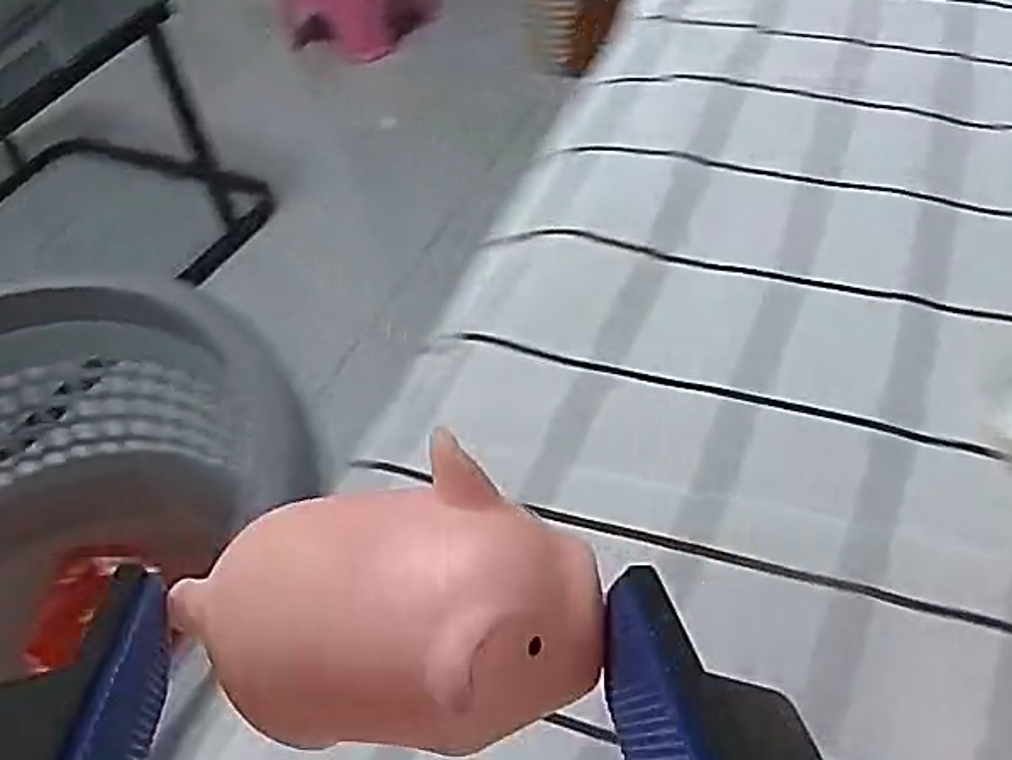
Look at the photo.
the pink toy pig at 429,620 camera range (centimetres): 10.6
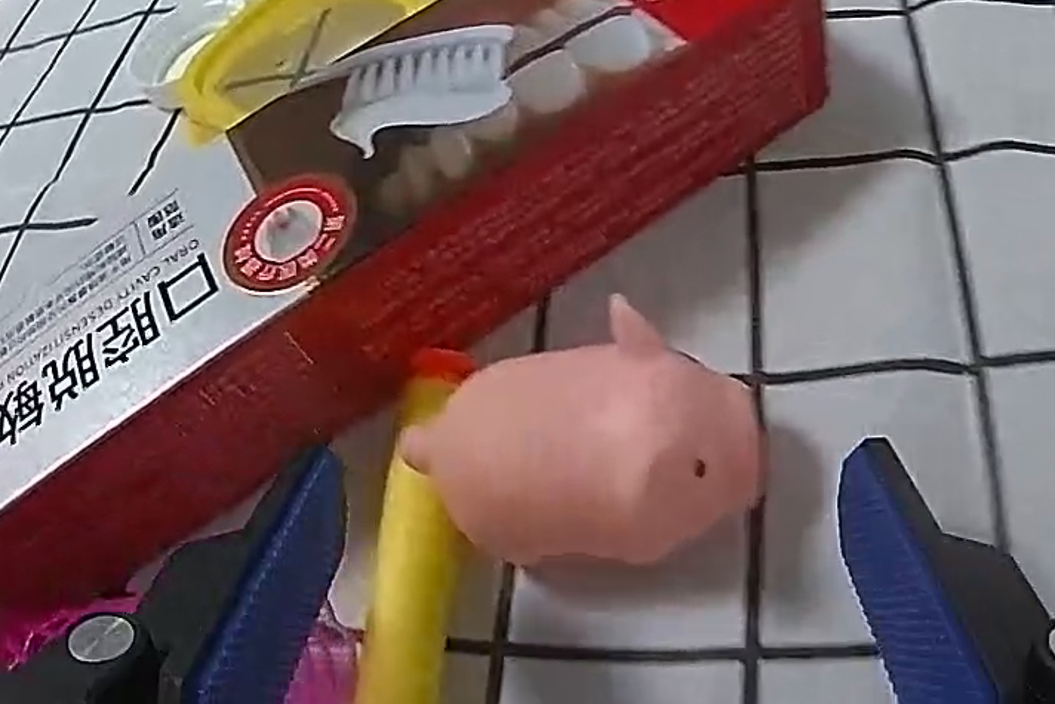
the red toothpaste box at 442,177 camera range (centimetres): 14.3
